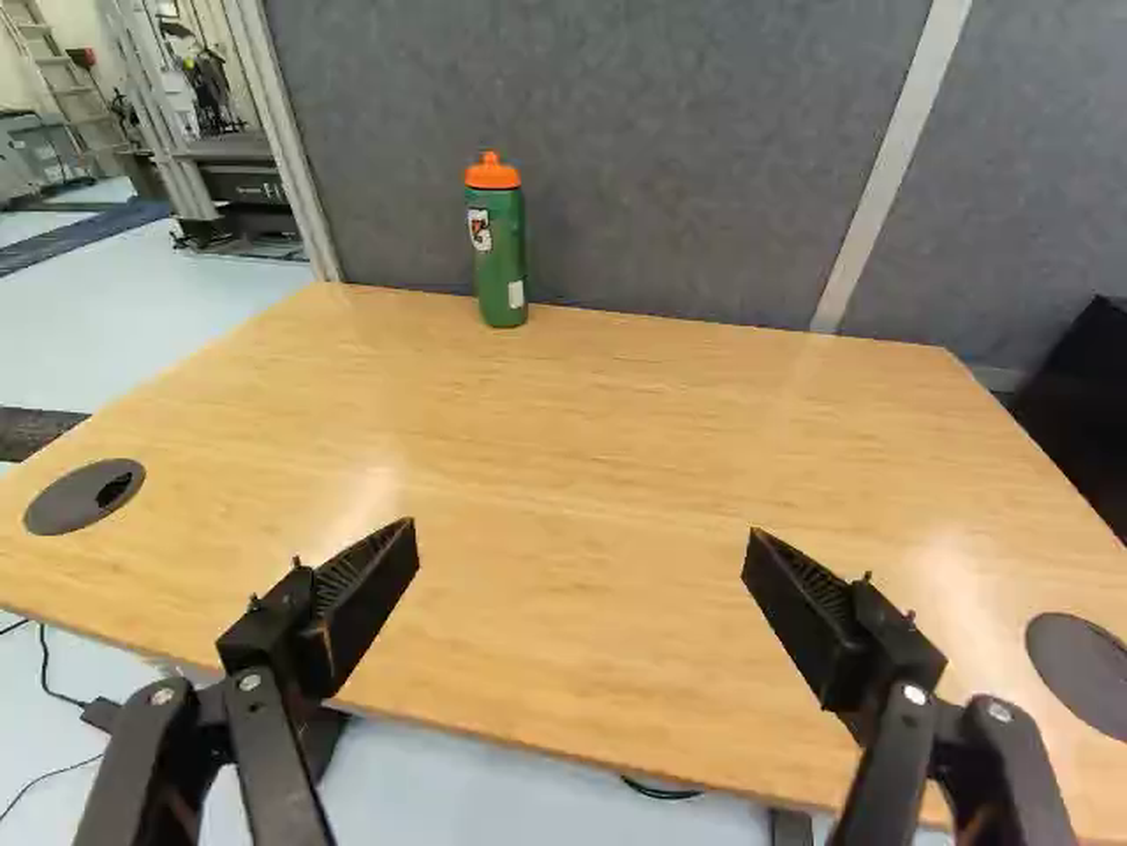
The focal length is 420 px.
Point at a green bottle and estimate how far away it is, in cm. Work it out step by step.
Position in the image: (497, 247)
Edge pixels: (471, 240), (524, 237)
Apparent size = sqrt((524 - 471)**2 + (240 - 237)**2) = 53 px
True size ~ 7.0 cm
Depth = focal length * true size / apparent size = 420 * 7.0 / 53 = 55.5 cm
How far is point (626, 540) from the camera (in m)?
0.351
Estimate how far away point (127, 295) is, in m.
2.264
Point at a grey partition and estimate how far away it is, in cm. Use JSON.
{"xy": [707, 159], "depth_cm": 56.1}
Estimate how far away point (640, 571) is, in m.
0.330
